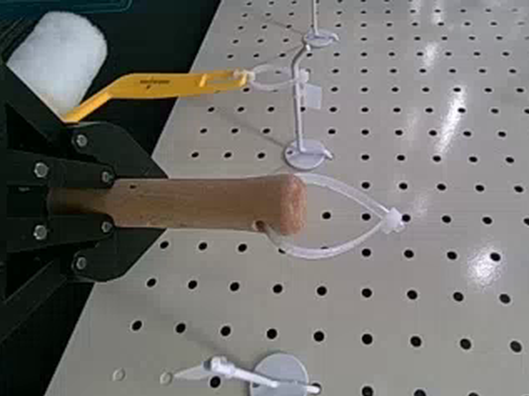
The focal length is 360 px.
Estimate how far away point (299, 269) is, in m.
0.243
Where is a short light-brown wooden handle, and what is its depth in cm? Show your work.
Pixel: (244, 203)
Edges: (176, 179), (176, 228)
Span in pixels = 228 - 179 = 49 px
True span ≈ 1.5 cm
Distance = focal length * true span / span in pixels = 360 * 1.5 / 49 = 11.0 cm
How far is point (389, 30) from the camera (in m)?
0.402
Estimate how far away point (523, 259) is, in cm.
23.9
